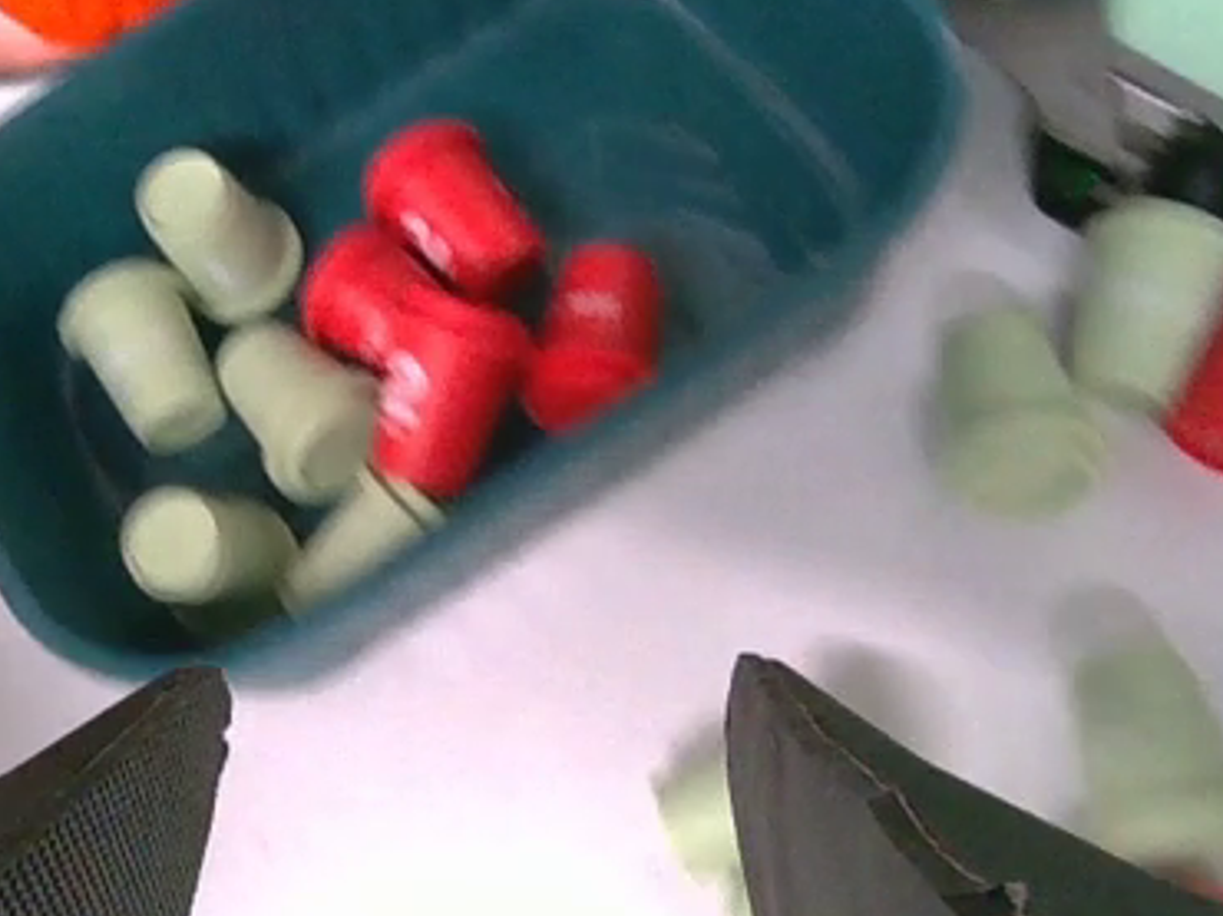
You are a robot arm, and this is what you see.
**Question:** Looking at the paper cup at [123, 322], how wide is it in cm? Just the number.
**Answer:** 2.8

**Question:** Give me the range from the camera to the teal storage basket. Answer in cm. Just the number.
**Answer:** 35.8

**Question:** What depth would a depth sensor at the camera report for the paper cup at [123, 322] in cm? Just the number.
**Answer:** 33.6

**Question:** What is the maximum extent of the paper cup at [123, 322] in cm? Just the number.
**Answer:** 4.9

